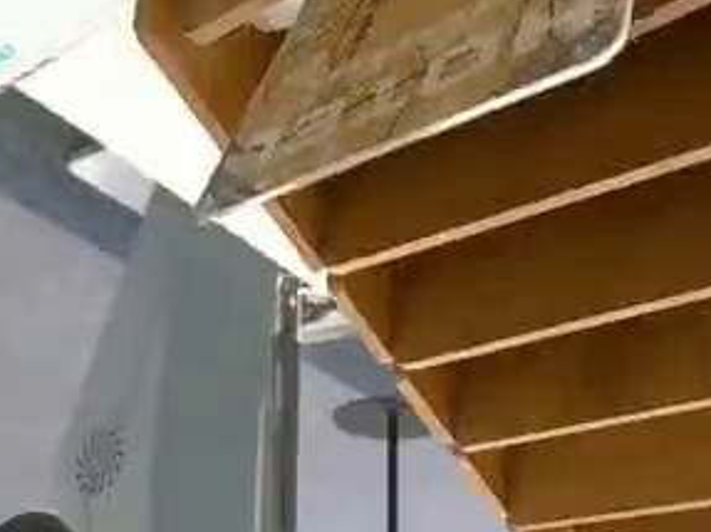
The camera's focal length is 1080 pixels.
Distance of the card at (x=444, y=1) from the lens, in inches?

The estimated depth of the card at (x=444, y=1) from the camera is 5.3in.

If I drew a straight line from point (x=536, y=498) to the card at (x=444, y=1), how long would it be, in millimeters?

From point (x=536, y=498) to the card at (x=444, y=1) it is 139mm.

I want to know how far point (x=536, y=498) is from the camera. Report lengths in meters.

From the lens, point (x=536, y=498) is about 0.244m away.

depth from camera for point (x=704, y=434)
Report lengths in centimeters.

Seen from the camera, point (x=704, y=434) lies at a depth of 23.1cm.

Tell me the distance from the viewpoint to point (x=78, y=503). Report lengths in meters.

From the lens, point (x=78, y=503) is about 1.384m away.

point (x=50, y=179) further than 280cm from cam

No.

